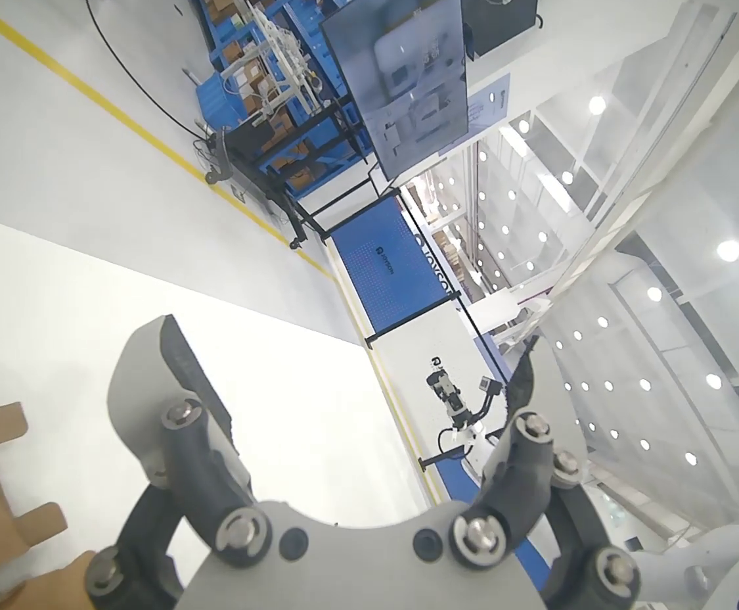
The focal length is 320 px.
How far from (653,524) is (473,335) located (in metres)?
5.33

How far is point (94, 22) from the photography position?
159.2 centimetres

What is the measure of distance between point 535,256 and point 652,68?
3.27m

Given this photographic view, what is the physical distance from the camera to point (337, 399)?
0.62 meters

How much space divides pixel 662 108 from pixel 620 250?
2.29 m

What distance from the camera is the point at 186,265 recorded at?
1.36 m

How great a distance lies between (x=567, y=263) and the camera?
5558 millimetres

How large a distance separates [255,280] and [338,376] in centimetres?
138.6

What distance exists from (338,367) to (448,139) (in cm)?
269.0

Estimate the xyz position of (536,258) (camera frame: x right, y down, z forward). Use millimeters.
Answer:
(3231, -897, 6119)

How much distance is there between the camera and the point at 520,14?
8.858ft

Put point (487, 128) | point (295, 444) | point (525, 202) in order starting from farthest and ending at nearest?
point (525, 202)
point (487, 128)
point (295, 444)

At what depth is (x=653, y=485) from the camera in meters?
5.62

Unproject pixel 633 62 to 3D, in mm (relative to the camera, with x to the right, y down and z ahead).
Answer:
(3049, -2812, 3492)

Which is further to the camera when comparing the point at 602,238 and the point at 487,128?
the point at 602,238

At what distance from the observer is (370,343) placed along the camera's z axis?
3616 mm

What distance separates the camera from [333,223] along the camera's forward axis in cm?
404.0

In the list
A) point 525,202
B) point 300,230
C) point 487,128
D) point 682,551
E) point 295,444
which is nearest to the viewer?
point 295,444

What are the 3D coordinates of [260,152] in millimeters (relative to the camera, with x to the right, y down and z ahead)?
(-832, -1161, 2421)

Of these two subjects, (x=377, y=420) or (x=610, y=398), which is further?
(x=610, y=398)

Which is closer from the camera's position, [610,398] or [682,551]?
[682,551]

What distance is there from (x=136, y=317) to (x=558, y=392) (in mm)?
326

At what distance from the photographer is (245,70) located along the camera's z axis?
2.75 metres
